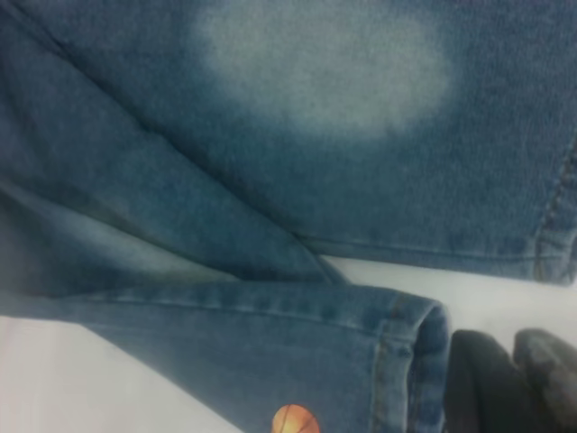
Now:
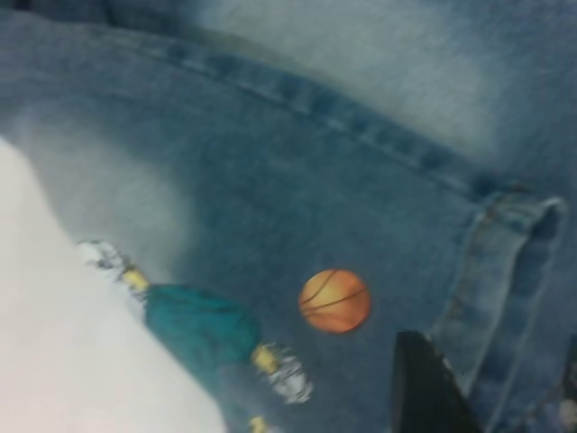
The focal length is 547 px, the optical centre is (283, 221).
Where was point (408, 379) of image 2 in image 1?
on the gripper
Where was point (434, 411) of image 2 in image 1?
on the gripper
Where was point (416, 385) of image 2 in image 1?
on the gripper
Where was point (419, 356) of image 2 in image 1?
on the gripper
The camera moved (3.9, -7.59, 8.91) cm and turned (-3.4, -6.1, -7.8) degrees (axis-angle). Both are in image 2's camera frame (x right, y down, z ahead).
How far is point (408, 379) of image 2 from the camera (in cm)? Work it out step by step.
Same point in image 1: it moves with the camera, so can't triangulate
Estimated depth ≈ 10.2 cm
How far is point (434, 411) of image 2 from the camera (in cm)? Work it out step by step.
Same point in image 1: it moves with the camera, so can't triangulate
Estimated depth ≈ 9.0 cm
